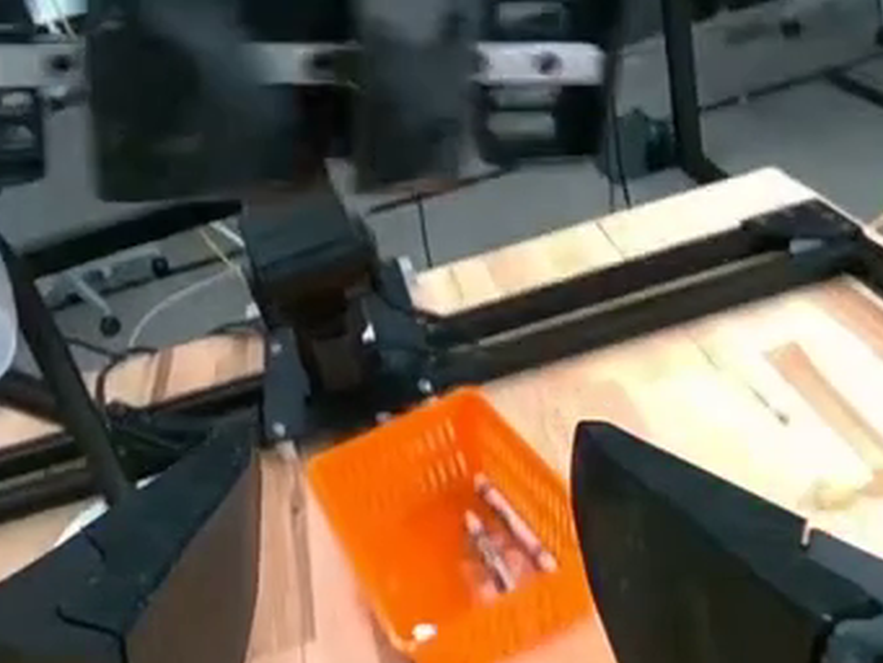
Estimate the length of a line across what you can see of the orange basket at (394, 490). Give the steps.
Real size ≈ 15.0 cm
Edges: (404, 417), (521, 651)
Size in the image = √((521 − 404)² + (651 − 417)²) = 262 px
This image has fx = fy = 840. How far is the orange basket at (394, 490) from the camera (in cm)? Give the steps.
Distance = focal length × real size / size in the image = 840 × 15.0 / 262 = 48.1 cm
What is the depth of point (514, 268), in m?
0.72
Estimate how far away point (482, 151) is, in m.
0.23
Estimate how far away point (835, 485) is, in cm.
44.4
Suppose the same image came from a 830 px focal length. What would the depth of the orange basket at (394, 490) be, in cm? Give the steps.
Distance = focal length × real size / size in the image = 830 × 15.0 / 262 = 47.5 cm
